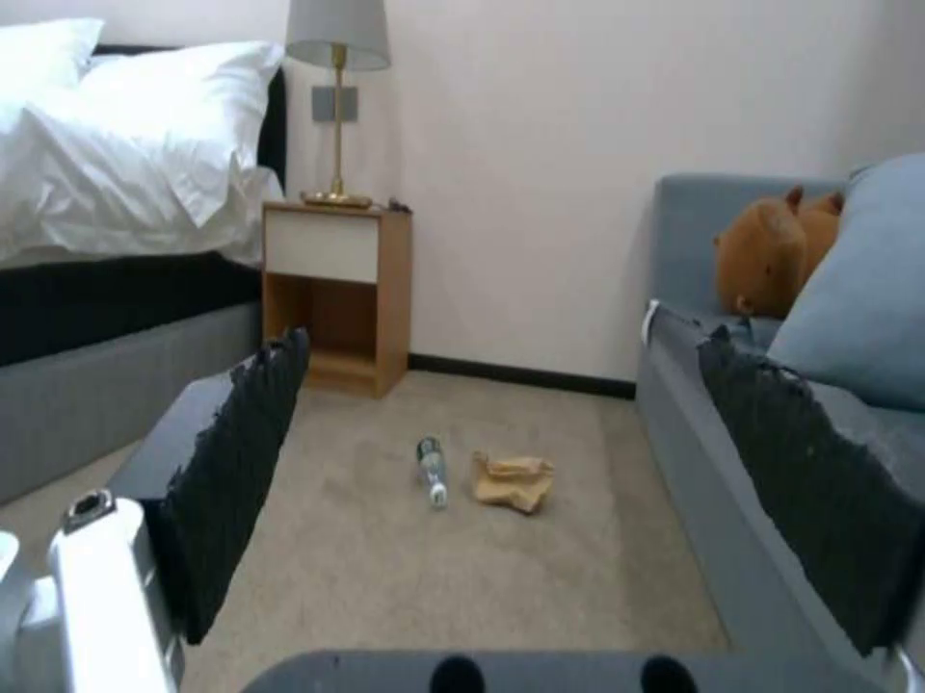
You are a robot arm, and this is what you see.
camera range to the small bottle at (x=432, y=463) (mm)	1006
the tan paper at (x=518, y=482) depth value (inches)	38.8
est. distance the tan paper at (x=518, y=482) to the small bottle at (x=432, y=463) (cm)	18.7
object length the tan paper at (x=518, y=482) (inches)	6.6
